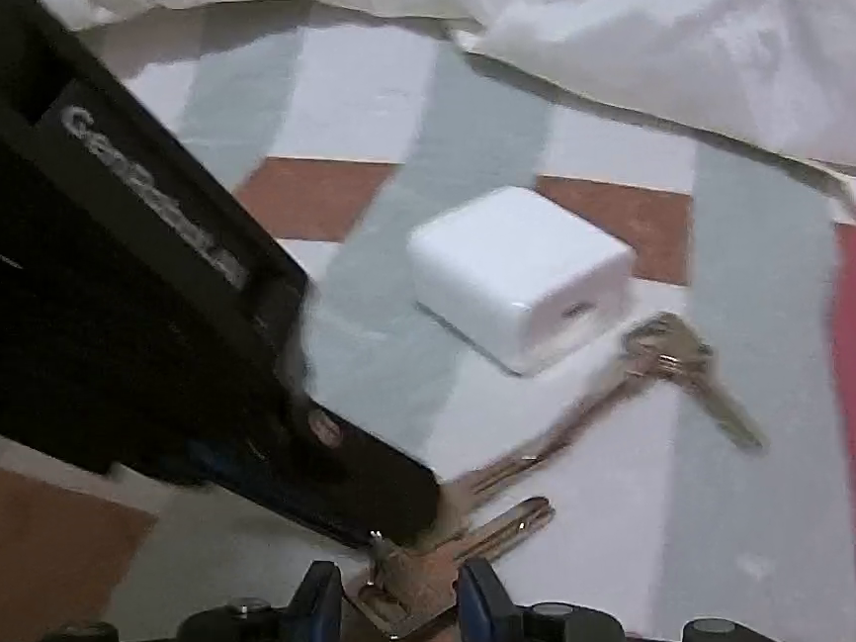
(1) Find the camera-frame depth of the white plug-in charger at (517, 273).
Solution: 213 millimetres
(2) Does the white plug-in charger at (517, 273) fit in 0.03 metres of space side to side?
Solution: no
